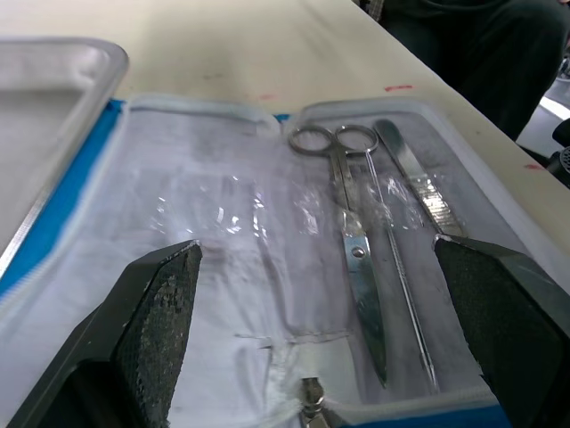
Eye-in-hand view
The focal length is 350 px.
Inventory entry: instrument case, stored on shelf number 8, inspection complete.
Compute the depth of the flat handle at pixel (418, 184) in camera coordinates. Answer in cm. 15.2
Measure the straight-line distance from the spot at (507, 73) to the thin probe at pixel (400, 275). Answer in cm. 93.3
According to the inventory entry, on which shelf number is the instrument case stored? The instrument case is stored on shelf number 8.
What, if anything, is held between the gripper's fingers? The gripper is not holding anything between its fingers.
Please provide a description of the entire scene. An open instrument case with a pale interior lies on a light-coloured table, with scissors, a thin metal rod and a flat metal tool secured under clear plastic on its right side. Part of a metal tray is visible at the left, and dark clothing appears beyond the table at the upper right. Two dark gripper fingers extend into the foreground from the lower left and the right.
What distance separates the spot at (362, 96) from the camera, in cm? 22.7
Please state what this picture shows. The picture shows an open case on a light-coloured table, containing metal scissors and other slender metal instruments, with two dark gripper fingers in the foreground.
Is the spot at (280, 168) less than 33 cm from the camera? Yes.
